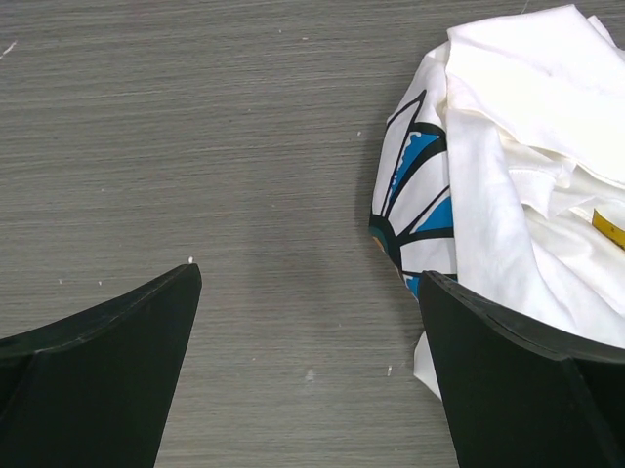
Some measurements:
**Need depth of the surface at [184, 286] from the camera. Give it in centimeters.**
approx. 13.5 cm

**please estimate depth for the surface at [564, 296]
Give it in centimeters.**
approx. 21.7 cm

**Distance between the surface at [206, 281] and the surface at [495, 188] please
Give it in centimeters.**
approx. 22.6 cm

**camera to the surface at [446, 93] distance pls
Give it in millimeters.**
approx. 261 mm

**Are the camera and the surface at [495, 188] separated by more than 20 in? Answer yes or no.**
no

